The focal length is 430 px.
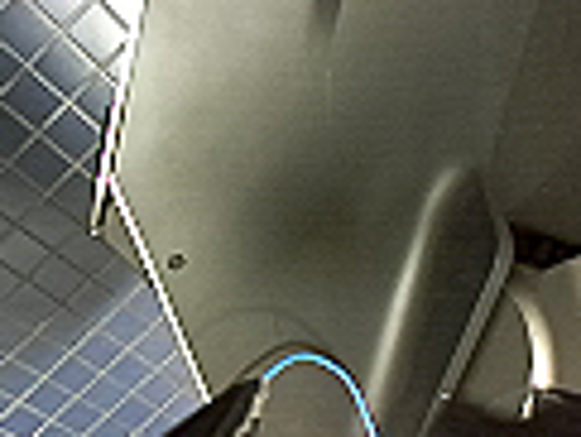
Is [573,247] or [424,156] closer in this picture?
[424,156]

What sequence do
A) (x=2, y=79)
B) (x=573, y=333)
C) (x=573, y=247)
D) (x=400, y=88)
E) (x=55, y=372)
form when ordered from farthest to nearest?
(x=55, y=372) > (x=2, y=79) > (x=573, y=247) > (x=400, y=88) > (x=573, y=333)

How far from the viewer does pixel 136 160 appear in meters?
0.233

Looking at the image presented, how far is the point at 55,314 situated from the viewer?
56.8 centimetres

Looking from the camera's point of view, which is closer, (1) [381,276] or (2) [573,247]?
(1) [381,276]

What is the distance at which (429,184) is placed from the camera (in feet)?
0.882

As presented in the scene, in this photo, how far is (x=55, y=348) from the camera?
582 millimetres

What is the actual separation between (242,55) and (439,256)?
0.166 metres

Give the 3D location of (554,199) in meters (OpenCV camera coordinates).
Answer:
(0.203, -0.015, 0.320)

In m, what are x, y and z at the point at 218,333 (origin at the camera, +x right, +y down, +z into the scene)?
(-0.043, 0.070, 0.259)

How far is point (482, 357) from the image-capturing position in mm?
254

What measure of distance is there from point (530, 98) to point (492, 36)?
0.072 metres

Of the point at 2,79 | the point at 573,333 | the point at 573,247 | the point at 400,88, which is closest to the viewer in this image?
the point at 573,333

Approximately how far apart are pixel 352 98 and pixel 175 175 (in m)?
0.111

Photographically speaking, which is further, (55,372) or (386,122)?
(55,372)

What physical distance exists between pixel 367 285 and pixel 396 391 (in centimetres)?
7.5

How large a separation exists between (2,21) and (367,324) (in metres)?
0.479

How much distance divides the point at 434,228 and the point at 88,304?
479 millimetres

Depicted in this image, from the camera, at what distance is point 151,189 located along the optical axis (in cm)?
23.8

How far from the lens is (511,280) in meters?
0.245

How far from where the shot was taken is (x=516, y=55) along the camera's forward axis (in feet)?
0.886

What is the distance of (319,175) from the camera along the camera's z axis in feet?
0.840

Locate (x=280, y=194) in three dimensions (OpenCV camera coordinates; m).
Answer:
(-0.005, -0.014, 0.253)
